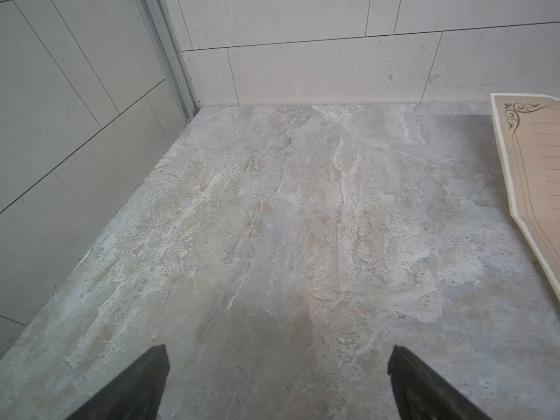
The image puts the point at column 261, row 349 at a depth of 16.0cm.
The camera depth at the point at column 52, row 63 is 26.4cm.
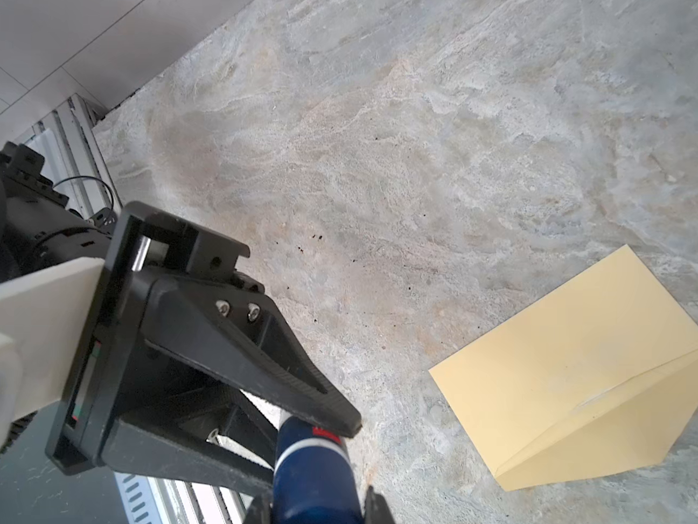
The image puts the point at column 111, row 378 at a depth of 11.9cm.
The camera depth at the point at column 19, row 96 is 54.4cm.
